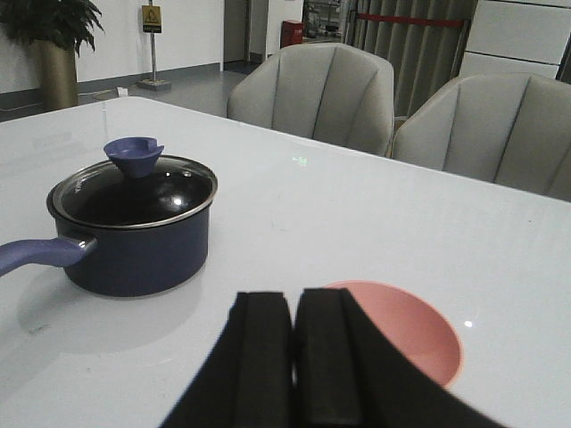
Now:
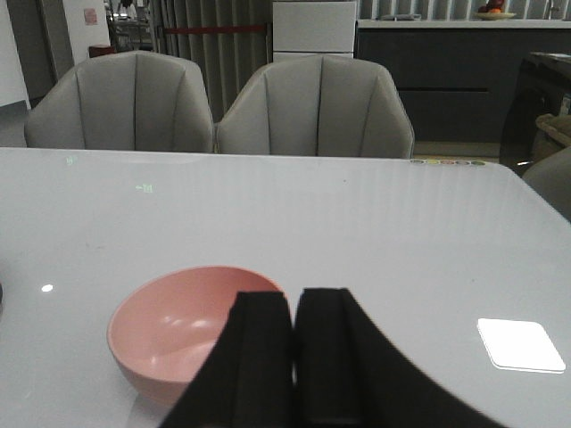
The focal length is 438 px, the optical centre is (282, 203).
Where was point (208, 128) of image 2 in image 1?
[387, 130]
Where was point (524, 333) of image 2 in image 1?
out of view
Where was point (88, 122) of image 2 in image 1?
[279, 103]
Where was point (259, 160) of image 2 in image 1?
[435, 175]
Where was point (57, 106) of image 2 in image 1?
[258, 85]
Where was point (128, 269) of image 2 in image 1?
[303, 257]
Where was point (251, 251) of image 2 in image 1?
[416, 271]
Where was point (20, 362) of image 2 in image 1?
[216, 313]
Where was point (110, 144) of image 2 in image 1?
[292, 127]
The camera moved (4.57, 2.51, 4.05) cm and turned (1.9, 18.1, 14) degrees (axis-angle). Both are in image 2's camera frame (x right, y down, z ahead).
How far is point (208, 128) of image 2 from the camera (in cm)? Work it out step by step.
Match in image 1: (387, 130)
Lens distortion: small
Without the rotation = (387, 130) rotated by (-1.9, -18.1, -14) degrees = (229, 140)
Disparity in x = 229 - 208 = 21 px
Pixels from centre = 229 - 282 = -53 px
Depth = (focal length * move right - pixels from centre * move ahead) / disparity = (438 * 4.57 - (-53) * 4.05) / 21 = (2001.66 - (-214.65)) / 21 = 2216.31 / 21 = 105.5 cm
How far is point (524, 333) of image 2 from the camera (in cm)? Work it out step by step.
Match in image 1: out of view, so can't triangulate
Depth ~ 39.9 cm
